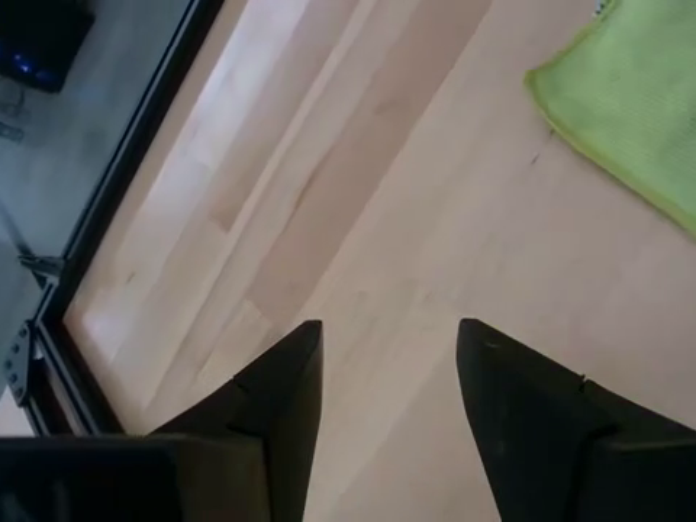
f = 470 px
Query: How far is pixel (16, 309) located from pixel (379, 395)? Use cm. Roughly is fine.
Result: 279 cm
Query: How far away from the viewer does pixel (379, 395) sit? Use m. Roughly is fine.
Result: 0.27 m
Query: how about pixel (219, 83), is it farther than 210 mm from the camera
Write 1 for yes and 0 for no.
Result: 1
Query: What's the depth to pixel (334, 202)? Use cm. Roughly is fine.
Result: 31 cm
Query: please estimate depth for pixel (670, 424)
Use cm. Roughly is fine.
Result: 6 cm
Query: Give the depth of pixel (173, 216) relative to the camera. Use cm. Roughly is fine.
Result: 40 cm
